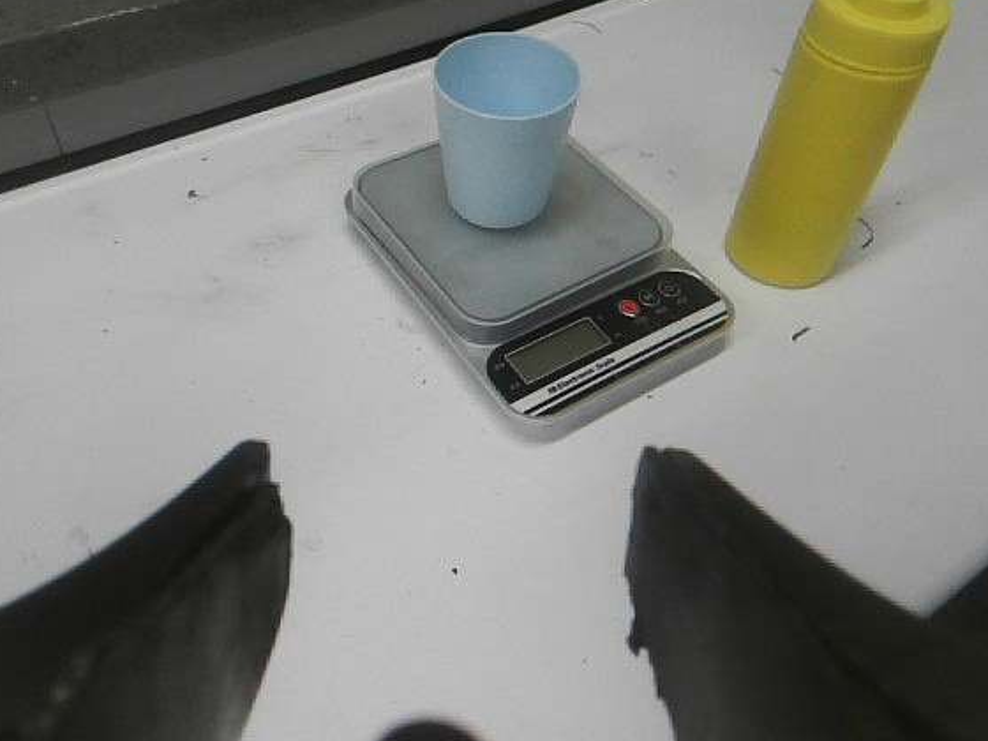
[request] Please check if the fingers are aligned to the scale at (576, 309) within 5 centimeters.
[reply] No.
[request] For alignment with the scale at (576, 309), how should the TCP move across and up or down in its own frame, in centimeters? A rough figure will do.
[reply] Move 6 centimeters to the right and 9 centimeters down.
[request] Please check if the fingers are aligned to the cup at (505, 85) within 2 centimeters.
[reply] No.
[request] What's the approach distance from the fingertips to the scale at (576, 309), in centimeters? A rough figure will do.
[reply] 33 centimeters along the approach axis.
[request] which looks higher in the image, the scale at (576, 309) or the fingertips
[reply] The scale at (576, 309) is higher in the image.
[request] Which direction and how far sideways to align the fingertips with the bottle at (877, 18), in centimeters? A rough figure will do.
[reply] Estimate: 19 centimeters to the right.
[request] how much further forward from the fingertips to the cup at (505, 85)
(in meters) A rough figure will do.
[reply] Still 0.38 meters.
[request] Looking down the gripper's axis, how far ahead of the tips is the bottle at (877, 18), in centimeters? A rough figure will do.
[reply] The bottle at (877, 18): 32 centimeters.
